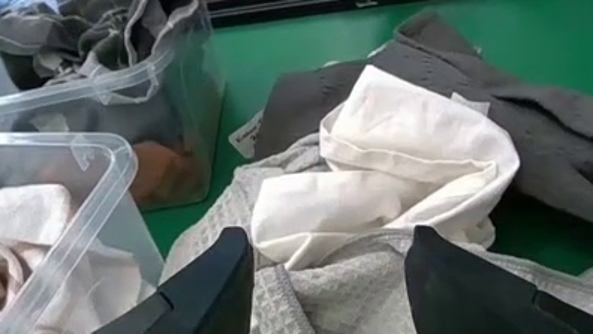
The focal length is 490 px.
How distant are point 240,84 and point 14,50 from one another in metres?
0.26

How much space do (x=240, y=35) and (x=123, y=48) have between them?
1.109ft

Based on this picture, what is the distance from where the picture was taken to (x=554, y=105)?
332mm

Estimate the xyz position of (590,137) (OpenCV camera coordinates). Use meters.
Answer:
(0.187, -0.019, 0.312)

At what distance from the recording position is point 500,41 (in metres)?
0.55

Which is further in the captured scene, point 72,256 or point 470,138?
point 470,138

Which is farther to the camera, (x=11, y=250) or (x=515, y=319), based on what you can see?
(x=11, y=250)

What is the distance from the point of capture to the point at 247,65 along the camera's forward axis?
62.7 centimetres

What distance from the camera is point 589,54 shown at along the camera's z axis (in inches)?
19.46

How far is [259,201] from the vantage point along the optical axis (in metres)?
0.30

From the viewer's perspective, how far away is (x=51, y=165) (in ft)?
0.94

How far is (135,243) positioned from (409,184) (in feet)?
0.55

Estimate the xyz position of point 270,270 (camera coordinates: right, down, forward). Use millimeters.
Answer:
(-15, 56, 264)

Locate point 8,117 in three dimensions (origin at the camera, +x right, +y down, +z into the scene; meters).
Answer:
(-0.211, -0.036, 0.346)

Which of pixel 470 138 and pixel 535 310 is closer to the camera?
pixel 535 310

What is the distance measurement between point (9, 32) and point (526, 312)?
0.43 meters

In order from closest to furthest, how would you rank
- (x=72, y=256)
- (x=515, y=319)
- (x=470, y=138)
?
(x=515, y=319) → (x=72, y=256) → (x=470, y=138)

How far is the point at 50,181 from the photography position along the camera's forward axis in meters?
0.29

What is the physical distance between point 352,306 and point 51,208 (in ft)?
0.59

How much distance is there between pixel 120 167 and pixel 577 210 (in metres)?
0.26

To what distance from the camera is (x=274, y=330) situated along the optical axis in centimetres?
25.4

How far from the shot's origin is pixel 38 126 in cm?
35.4

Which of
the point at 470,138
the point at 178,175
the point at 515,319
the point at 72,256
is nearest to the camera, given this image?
the point at 515,319
